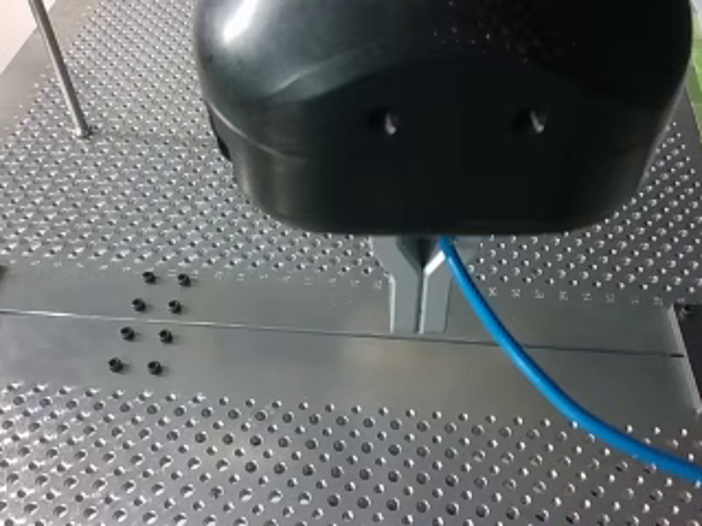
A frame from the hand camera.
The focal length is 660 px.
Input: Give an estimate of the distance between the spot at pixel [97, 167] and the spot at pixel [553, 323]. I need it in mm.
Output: 465
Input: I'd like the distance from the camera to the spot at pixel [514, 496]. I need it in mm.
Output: 448
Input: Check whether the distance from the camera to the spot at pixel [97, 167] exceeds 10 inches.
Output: Yes.
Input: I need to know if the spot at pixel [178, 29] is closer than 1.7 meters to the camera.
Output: Yes.
